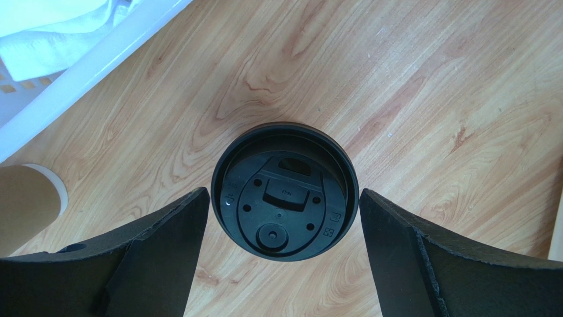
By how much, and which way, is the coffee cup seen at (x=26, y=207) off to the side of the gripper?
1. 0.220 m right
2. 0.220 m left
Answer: 2. 0.220 m left
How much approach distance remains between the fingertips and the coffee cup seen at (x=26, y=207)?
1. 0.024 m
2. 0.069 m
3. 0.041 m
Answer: 3. 0.041 m
